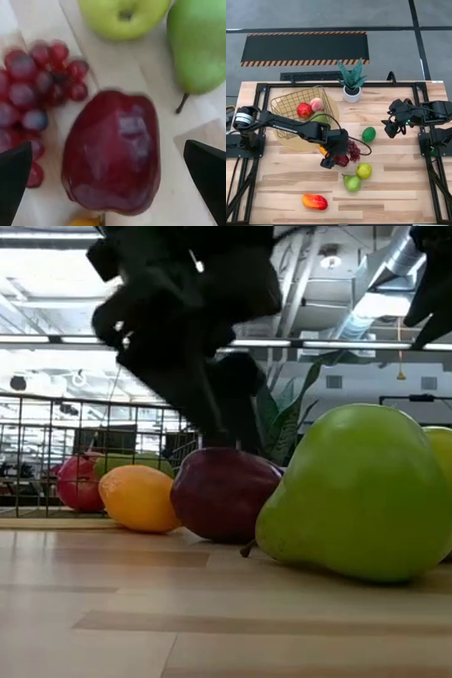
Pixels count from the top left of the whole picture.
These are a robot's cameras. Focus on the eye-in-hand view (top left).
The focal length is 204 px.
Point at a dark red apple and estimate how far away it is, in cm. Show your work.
Location: (112, 156)
Edges: (105, 209), (122, 93)
Size in the image = sqrt((122 - 105)^2 + (209 - 93)^2) = 117 px
Real size: about 7.0 cm
Distance from the camera = focal length * real size / size in the image = 204 * 7.0 / 117 = 12.2 cm
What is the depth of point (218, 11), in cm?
12.7
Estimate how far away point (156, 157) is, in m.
0.120
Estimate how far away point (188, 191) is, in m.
0.169
